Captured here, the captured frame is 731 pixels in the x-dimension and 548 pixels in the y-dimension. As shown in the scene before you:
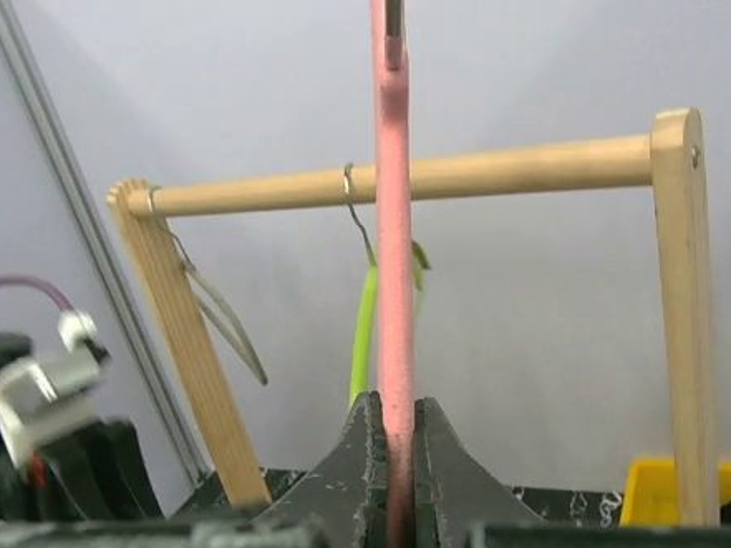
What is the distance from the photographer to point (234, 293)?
1.040 metres

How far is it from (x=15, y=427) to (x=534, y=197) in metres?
0.595

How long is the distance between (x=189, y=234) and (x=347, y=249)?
0.890 ft

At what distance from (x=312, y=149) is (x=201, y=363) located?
326 mm

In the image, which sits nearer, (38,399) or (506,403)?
(38,399)

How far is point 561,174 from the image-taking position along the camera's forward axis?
0.371 m

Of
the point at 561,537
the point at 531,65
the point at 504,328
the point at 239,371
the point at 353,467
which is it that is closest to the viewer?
the point at 561,537

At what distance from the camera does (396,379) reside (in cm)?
12.0

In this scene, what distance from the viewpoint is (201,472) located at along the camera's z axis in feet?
4.081

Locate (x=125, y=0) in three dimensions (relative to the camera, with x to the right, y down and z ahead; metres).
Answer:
(-0.318, -0.361, 0.910)

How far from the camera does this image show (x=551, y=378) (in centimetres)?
86.3

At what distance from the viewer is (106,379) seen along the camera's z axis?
111.5 centimetres

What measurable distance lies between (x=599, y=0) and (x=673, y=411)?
0.475 m

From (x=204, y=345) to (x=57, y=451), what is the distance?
33.4 centimetres

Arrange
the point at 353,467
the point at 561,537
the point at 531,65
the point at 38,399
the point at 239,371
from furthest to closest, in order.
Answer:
the point at 239,371 → the point at 531,65 → the point at 38,399 → the point at 353,467 → the point at 561,537

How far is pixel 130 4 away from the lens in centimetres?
90.9

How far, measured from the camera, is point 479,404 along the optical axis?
930 mm

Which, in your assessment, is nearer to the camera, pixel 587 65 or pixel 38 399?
pixel 38 399

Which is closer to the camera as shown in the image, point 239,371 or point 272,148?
point 272,148

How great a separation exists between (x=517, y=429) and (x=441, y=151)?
412mm

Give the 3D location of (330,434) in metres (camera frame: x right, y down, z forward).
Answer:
(-0.058, 0.270, 1.080)

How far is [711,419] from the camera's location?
38.1 centimetres

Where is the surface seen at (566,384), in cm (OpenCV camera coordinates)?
(27.2, 15.1, 85.7)
